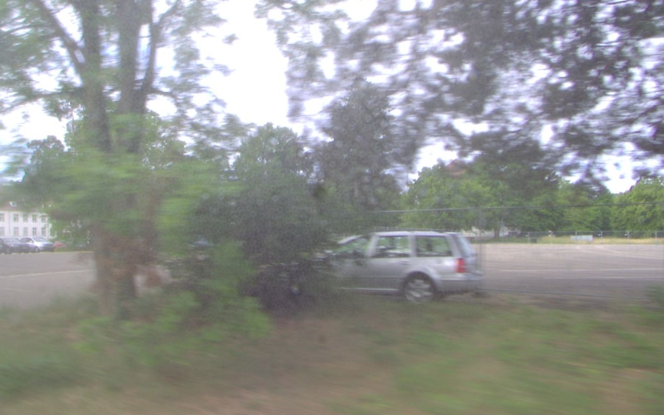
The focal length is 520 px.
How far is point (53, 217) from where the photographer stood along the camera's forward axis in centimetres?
409

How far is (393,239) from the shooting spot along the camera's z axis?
468 inches

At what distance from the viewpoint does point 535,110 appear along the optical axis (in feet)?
37.5

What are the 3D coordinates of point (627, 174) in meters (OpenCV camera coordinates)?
(6.03, -0.64, 11.52)

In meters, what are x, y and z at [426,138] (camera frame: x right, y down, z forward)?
(1.49, -1.04, 8.63)

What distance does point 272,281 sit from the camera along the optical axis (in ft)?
24.8

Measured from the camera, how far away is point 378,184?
8575 mm

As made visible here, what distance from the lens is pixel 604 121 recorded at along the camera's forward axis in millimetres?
11042

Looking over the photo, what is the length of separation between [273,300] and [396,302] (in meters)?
3.59

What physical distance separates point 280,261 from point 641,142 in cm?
794

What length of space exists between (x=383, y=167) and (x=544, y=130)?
5.25 m

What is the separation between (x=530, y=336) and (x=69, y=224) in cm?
523

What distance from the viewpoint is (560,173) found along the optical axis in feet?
37.0

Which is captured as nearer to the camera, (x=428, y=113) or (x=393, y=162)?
(x=428, y=113)

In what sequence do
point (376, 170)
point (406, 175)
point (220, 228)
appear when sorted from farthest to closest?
point (406, 175)
point (376, 170)
point (220, 228)

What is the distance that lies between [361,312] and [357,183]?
6.40 ft

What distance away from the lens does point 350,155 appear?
7.55 metres

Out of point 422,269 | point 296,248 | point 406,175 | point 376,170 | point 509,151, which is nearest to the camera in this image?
point 296,248

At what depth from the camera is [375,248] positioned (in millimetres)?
10691

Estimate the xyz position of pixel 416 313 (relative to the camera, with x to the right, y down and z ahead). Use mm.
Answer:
(1329, 1633, 8445)

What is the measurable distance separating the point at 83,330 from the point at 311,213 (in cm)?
352

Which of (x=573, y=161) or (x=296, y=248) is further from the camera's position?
(x=573, y=161)

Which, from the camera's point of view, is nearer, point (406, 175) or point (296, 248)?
point (296, 248)
